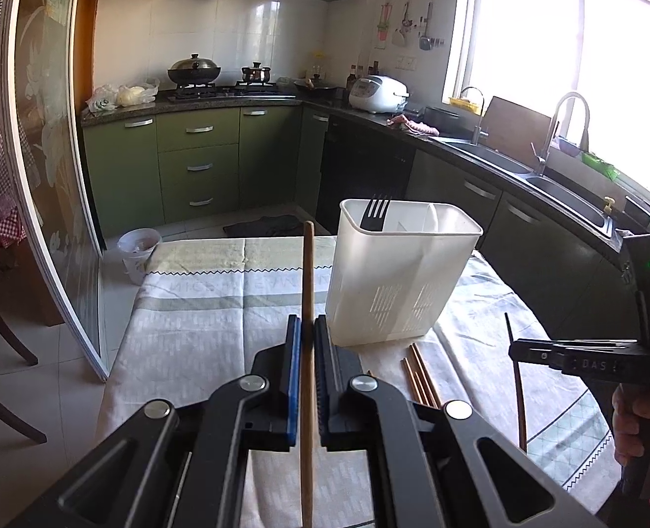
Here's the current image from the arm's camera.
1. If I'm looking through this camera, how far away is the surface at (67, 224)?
82.6 centimeters
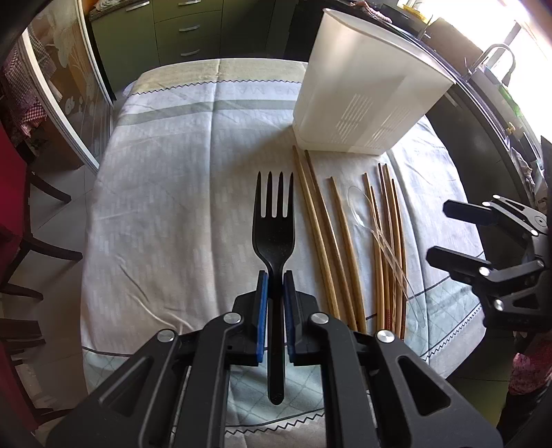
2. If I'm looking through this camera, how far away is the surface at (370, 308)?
19.2 centimeters
